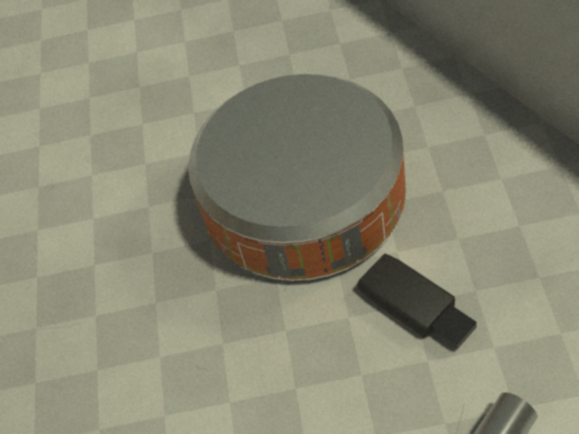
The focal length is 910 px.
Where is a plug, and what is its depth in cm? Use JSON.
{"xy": [415, 301], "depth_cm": 33.5}
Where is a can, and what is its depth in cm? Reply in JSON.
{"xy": [299, 175], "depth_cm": 34.3}
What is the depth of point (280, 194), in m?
0.339
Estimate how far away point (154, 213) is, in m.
0.387
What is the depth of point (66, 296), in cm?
36.9
